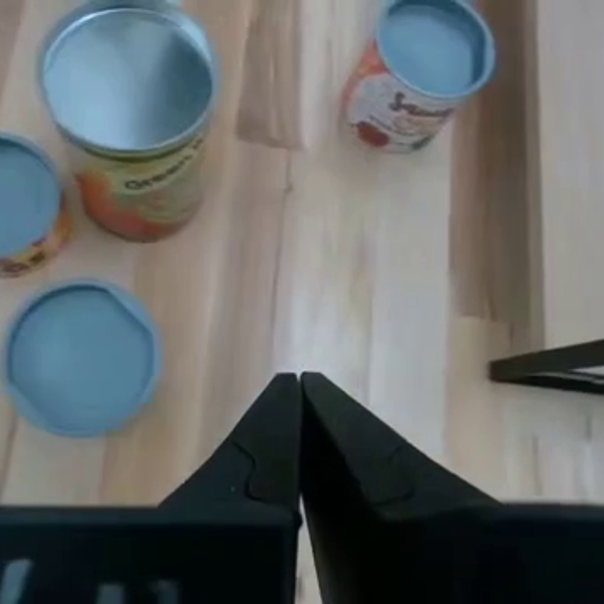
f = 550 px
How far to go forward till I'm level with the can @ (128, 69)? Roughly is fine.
13 centimetres
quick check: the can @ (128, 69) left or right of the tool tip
left
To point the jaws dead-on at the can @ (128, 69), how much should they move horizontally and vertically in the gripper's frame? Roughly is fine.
6 centimetres to the left, 7 centimetres up
